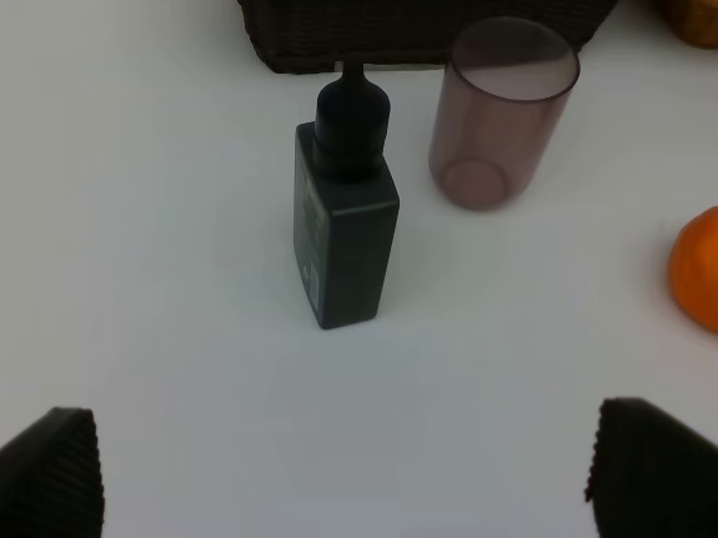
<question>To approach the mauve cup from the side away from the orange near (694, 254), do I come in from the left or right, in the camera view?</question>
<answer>left</answer>
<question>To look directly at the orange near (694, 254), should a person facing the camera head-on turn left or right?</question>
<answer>left</answer>
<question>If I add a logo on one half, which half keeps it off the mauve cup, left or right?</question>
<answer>left</answer>
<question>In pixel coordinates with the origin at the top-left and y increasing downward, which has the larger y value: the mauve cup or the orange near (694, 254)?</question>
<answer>the orange</answer>
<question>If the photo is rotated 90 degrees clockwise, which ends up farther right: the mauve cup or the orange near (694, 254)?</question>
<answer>the mauve cup</answer>
